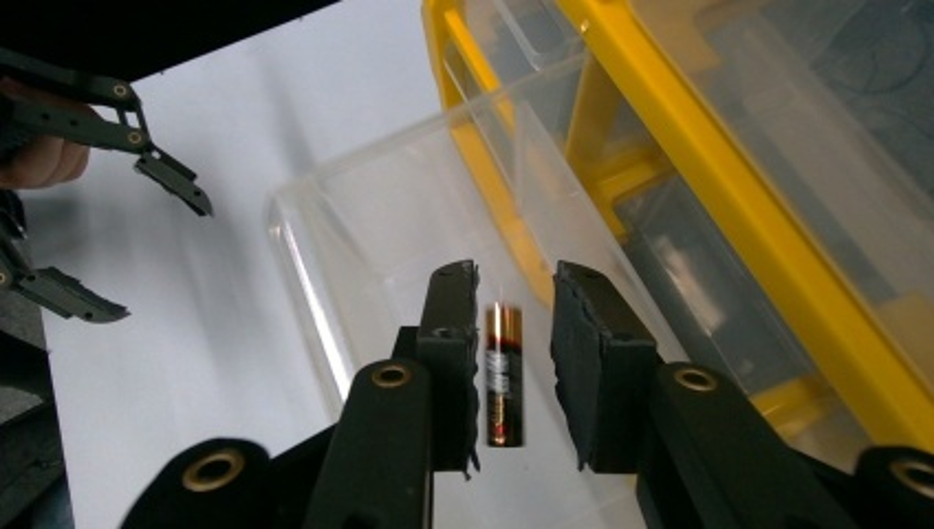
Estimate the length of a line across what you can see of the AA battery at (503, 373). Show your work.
Actual span ≈ 3.1 cm
Edges: (502, 305), (505, 446)
Span in pixels = √((505 - 502)² + (446 - 305)²) = 141 px
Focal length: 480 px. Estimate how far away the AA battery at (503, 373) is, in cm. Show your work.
Distance from the camera = focal length × actual span / span in pixels = 480 × 3.1 / 141 = 10.6 cm
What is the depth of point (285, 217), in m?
0.131
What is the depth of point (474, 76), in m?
0.243
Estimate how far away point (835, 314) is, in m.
0.090
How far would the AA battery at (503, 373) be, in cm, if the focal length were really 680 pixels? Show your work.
Distance from the camera = focal length × actual span / span in pixels = 680 × 3.1 / 141 = 15.0 cm
